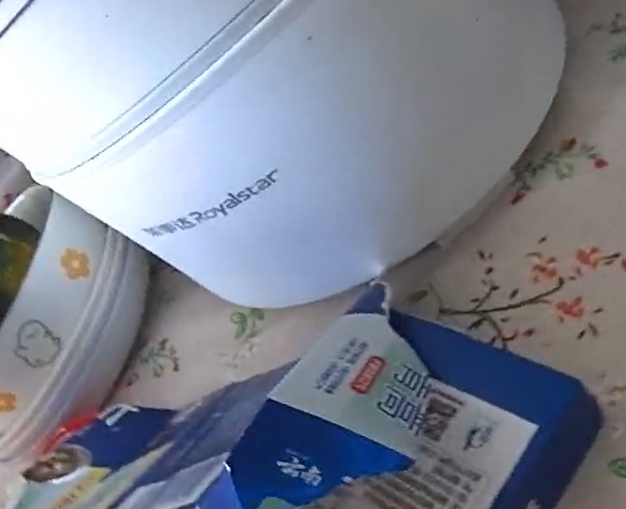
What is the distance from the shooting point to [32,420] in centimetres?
32.7

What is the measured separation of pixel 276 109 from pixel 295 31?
0.03 meters

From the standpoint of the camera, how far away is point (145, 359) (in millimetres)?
350

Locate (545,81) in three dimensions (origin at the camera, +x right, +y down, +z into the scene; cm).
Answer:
(8.9, -7.0, 24.5)

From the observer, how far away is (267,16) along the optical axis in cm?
18.2

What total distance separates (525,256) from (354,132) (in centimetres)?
7.3

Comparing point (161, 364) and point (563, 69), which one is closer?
point (563, 69)

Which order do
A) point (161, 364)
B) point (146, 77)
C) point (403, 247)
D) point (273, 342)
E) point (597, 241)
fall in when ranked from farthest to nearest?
point (161, 364) > point (273, 342) > point (403, 247) > point (597, 241) > point (146, 77)

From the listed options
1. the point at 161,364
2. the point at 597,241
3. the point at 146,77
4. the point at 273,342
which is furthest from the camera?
the point at 161,364

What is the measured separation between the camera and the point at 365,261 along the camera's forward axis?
253 mm

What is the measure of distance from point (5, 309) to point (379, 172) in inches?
8.77

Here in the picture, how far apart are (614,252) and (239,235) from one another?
13.0cm

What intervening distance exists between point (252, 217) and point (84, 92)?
0.242ft

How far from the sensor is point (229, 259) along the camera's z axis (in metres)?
0.26

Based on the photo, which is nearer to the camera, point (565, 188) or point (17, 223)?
point (565, 188)

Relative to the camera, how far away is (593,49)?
0.27m

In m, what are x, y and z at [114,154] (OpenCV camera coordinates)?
(-0.061, -0.033, 0.205)

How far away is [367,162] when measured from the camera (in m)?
0.22

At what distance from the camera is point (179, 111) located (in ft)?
0.62

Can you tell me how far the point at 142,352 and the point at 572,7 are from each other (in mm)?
285

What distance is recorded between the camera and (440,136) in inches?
8.93

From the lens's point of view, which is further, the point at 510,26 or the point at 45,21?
the point at 510,26

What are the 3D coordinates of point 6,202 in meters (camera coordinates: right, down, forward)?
(-0.234, -0.049, 0.485)
